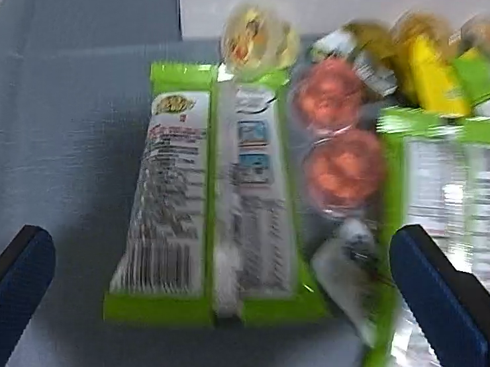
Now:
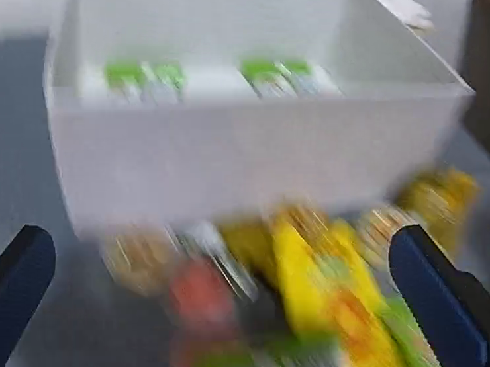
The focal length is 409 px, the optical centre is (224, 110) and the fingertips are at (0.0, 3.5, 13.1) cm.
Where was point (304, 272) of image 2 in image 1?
[438, 72]
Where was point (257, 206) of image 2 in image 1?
[383, 18]
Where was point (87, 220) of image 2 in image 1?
[198, 20]
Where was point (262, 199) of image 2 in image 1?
[387, 13]
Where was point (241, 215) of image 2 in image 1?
[365, 23]
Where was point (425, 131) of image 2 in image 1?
out of view
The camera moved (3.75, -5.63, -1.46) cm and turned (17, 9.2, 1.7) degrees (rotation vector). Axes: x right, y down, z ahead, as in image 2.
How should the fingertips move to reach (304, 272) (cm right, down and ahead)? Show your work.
In image 1: (438, 72)
Lens distortion: too large to triangulate
Depth by eye ~ 23.9 cm
Right of the camera ~ 5.0 cm
Down from the camera ~ 10.2 cm
Offset = (right, down, depth) - fingertips = (5.0, 10.2, 23.9) - (0.0, 3.5, 13.1) = (5.0, 6.7, 10.8) cm
Between the fingers? no
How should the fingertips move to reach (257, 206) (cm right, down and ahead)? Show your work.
In image 1: (383, 18)
Lens distortion: too large to triangulate
Depth by eye ~ 28.7 cm
Right of the camera ~ 2.3 cm
Down from the camera ~ 6.9 cm
Offset = (right, down, depth) - fingertips = (2.3, 6.9, 28.7) - (0.0, 3.5, 13.1) = (2.3, 3.4, 15.6) cm
Between the fingers? no
